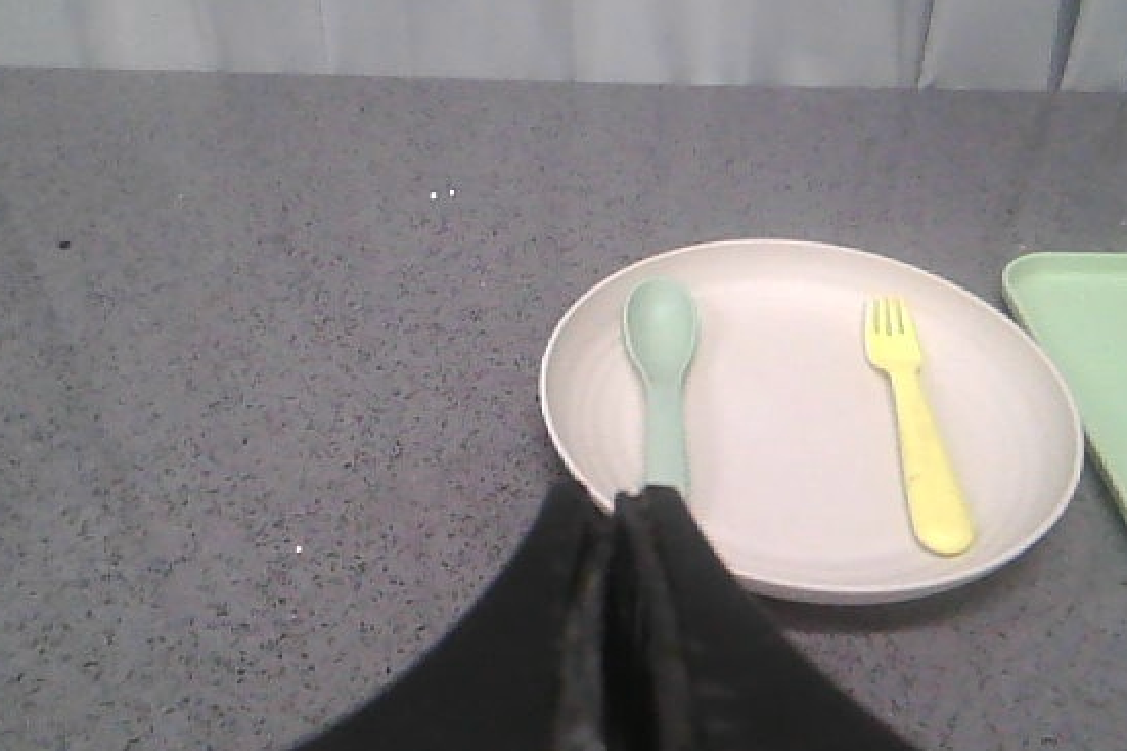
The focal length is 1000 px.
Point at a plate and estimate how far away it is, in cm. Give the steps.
Position in the image: (796, 483)
Edge pixels: (580, 301), (1045, 533)
Span in pixels = √((1045 − 580)² + (533 − 301)²) = 520 px
Physical span ≈ 22.1 cm
Distance = focal length × physical span / span in pixels = 1000 × 22.1 / 520 = 42.5 cm
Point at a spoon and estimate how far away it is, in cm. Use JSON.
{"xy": [659, 320], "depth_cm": 47.5}
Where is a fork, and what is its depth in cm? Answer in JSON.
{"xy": [937, 506], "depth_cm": 39.4}
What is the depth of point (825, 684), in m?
0.08
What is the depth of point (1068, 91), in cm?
75.2
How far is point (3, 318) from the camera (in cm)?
49.8
